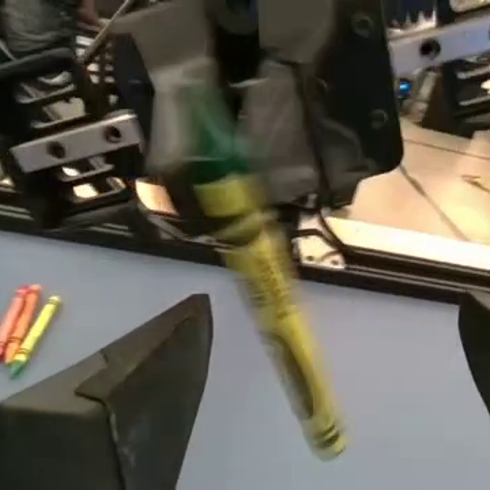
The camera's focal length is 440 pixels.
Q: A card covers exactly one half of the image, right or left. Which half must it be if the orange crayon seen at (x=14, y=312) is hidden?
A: Left
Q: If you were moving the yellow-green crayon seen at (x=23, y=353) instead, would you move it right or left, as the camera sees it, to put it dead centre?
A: Right
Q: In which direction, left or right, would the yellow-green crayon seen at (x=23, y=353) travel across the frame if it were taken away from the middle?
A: Left
